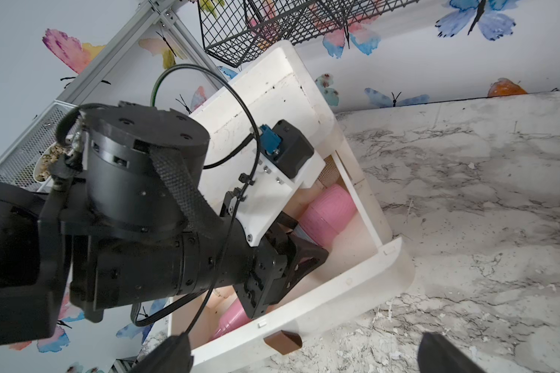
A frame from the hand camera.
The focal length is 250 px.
**In this image, is the drawer at (366,273) less than 53 mm from the tips of the fingers?
(A) Yes
(B) No**
B

